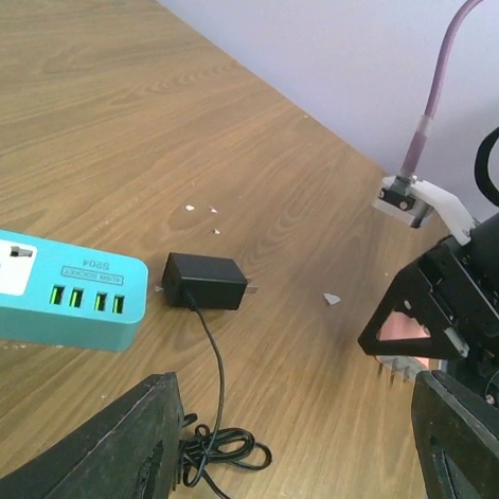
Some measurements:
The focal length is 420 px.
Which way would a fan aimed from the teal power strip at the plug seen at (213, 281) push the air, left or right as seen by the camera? right
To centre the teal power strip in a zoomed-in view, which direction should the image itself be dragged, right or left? right
